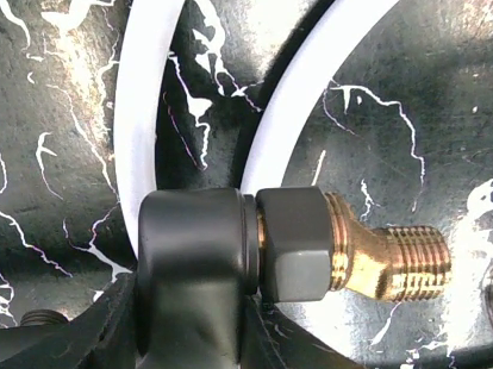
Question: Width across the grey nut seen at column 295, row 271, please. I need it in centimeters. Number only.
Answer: 1.5

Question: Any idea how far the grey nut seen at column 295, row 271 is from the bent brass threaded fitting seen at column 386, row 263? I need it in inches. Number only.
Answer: 1.0

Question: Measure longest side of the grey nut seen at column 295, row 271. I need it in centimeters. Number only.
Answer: 2.6

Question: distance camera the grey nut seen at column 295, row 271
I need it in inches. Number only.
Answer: 4.1

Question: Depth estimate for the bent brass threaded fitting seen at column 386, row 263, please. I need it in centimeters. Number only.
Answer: 11.4

